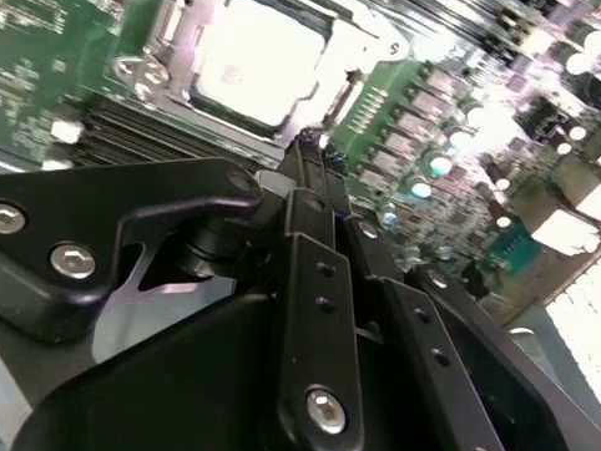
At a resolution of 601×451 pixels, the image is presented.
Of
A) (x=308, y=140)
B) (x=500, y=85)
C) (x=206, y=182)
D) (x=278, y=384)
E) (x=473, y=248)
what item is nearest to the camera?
(x=278, y=384)

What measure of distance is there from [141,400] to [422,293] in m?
0.06

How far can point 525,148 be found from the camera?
22.5cm

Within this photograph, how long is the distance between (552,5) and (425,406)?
159 mm

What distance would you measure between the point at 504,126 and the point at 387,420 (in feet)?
0.58

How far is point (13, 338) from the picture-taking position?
67 millimetres

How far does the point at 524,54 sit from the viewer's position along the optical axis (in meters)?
0.18

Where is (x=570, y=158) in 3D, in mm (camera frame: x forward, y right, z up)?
(224, 120, 30)

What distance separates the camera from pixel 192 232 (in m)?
0.10

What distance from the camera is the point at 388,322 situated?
0.305ft

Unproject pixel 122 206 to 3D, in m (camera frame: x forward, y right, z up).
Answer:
(0.085, -0.031, 0.003)

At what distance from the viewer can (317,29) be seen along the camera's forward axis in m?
0.18

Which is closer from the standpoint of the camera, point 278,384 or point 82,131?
point 278,384

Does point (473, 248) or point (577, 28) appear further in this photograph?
point (473, 248)

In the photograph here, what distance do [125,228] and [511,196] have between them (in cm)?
20.5

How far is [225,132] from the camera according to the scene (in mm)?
215

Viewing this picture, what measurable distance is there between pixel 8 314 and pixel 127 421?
0.03 m

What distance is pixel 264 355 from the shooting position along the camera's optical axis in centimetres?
7.6

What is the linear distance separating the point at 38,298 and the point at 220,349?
26 millimetres

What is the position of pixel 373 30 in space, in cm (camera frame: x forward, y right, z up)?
(18.9, 2.8, 7.5)

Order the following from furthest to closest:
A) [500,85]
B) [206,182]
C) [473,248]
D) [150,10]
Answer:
[473,248] → [500,85] → [150,10] → [206,182]

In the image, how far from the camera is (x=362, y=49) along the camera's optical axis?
7.53 inches

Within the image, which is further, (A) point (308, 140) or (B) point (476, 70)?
(B) point (476, 70)
